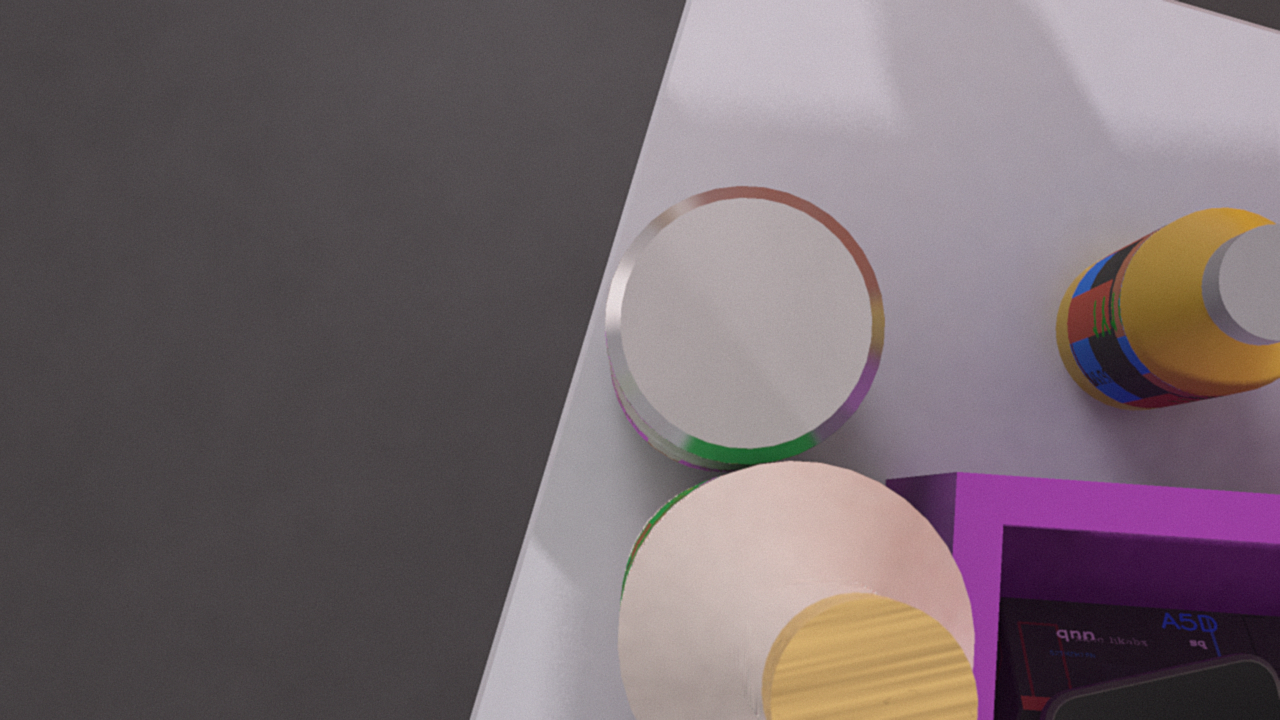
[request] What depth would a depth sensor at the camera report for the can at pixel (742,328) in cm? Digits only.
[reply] 43.9
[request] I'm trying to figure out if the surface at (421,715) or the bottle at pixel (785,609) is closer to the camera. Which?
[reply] bottle at pixel (785,609)
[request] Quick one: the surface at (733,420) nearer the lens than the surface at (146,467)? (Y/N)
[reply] Y
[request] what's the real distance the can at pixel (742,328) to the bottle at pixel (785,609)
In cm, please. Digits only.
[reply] 16.9
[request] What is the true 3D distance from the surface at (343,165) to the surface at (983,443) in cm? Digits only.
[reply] 73.4
